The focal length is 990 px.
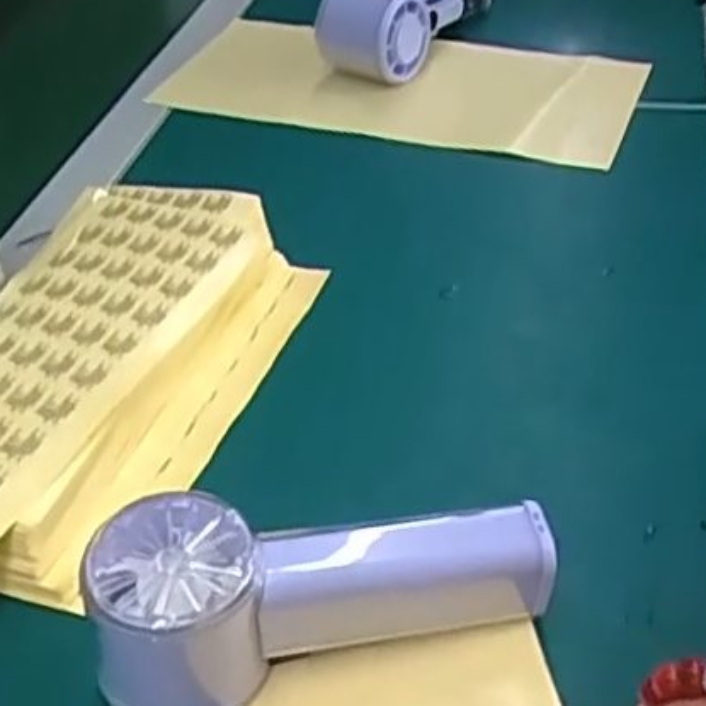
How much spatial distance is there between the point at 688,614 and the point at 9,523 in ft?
0.806

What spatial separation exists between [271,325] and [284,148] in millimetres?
182

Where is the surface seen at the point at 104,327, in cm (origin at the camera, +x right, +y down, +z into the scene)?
(-11.1, -1.1, 44.5)

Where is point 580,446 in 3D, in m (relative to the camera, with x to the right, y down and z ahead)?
(0.097, 0.040, 0.421)

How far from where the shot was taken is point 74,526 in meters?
0.380

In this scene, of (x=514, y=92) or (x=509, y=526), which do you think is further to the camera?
(x=514, y=92)

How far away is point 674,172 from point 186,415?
1.026 ft

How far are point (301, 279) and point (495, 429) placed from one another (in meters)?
0.142

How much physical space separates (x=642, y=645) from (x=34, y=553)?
0.222 metres

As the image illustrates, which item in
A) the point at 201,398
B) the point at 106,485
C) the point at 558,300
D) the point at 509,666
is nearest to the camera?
the point at 509,666

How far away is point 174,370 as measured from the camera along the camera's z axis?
0.444m

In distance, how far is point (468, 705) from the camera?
325mm

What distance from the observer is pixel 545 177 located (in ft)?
1.902

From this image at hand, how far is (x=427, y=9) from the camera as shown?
2.184ft

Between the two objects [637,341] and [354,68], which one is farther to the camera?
[354,68]

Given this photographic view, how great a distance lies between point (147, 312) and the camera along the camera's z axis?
45.3 cm

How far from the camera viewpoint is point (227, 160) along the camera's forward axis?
648 millimetres

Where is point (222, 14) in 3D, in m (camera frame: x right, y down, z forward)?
(-0.132, -0.342, 1.011)

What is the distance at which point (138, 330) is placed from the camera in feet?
1.450

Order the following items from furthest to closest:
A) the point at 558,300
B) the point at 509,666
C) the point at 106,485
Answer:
the point at 558,300, the point at 106,485, the point at 509,666

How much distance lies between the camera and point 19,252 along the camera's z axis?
0.561 meters

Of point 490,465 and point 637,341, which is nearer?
point 490,465

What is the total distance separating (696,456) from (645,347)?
80mm
